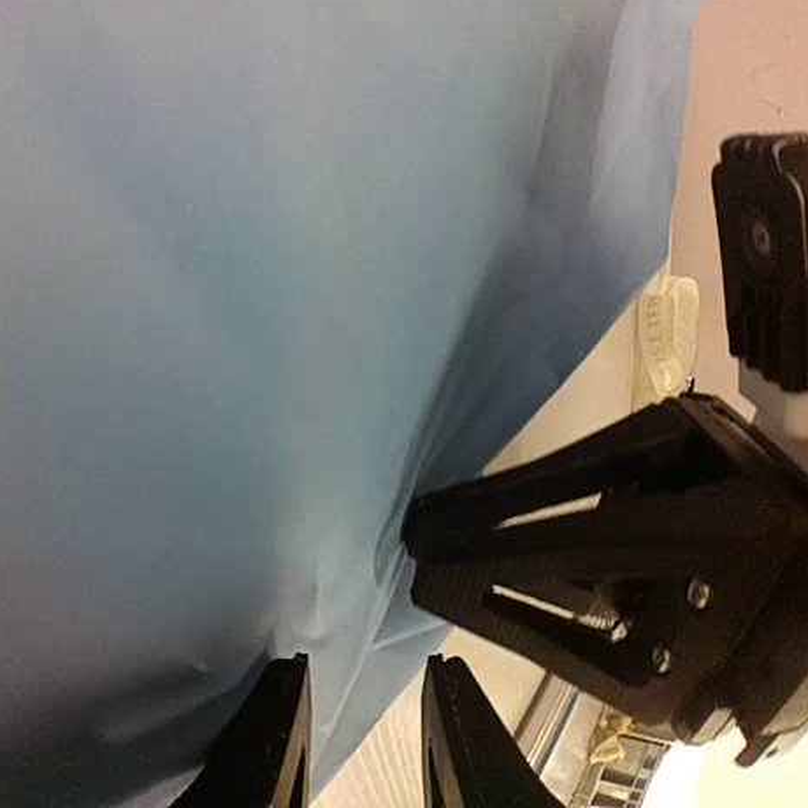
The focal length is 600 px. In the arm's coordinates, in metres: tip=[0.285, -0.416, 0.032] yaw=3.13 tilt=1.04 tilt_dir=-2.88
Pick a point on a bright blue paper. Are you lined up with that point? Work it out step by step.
Bright blue paper: at (216, 255)
Going straight down, the gripper lands at: (292, 643)
Error right in the picture ≈ -0.019 m
Error up in the picture ≈ 0.070 m
Picture right, in the arm's axes = (cos(yaw), sin(yaw)) = (cos(3.13), sin(3.13)) = (-1.000, 0.012)
Picture up, in the arm's axes = (-sin(yaw), cos(yaw)) = (-0.012, -1.000)
Move = error right · picture right + error up · picture up = -0.019 · (-1.000, 0.012) + 0.070 · (-0.012, -1.000) = (0.018, -0.070) m
New position = tip + move = (0.285, -0.416) + (0.018, -0.070) = (0.303, -0.486) m
Length of the move = √(0.018² + (-0.070)²) = 0.072 m
Lined up (within 0.02 m)? 0.072 ≥ 0.02, so no
